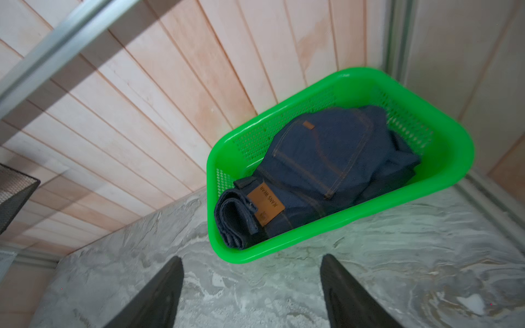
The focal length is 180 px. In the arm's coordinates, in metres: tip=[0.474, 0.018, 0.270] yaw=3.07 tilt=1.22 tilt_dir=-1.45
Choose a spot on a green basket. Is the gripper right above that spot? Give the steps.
Green basket: pixel (460, 148)
Going straight down, the gripper lands at: (329, 304)
Gap right in the picture ≈ 0.198 m
Gap up in the picture ≈ 0.123 m
Picture right, in the arm's axes = (cos(yaw), sin(yaw)) = (cos(3.07), sin(3.07)) = (-0.997, 0.072)
Picture up, in the arm's axes = (-sin(yaw), cos(yaw)) = (-0.072, -0.997)
Move = gap right × picture right + gap up × picture up = 0.198 × (-0.997, 0.072) + 0.123 × (-0.072, -0.997) = (-0.206, -0.108) m
Goal = tip + move = (0.474, 0.018) + (-0.206, -0.108) = (0.268, -0.090) m
Distance to move = √((-0.206)² + (-0.108)²) = 0.233 m
Lined up (within 0.02 m)? 0.233 ≥ 0.02, so no
